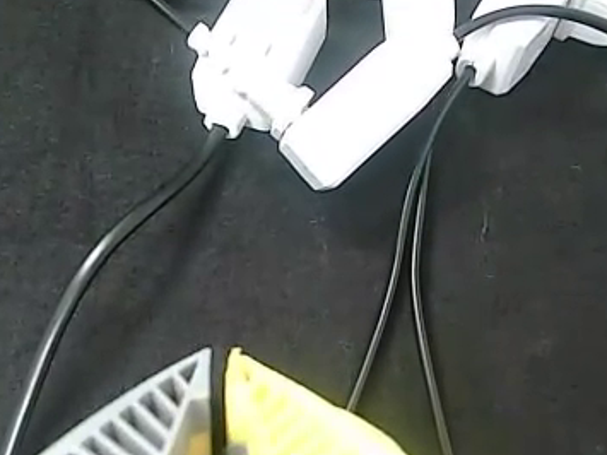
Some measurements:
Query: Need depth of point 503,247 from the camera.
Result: 22.4 cm.
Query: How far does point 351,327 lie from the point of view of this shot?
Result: 21.2 cm.
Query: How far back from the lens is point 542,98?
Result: 25.2 cm.
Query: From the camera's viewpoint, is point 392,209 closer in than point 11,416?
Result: No.
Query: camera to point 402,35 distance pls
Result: 23.6 cm.
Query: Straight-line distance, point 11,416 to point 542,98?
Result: 18.4 cm.
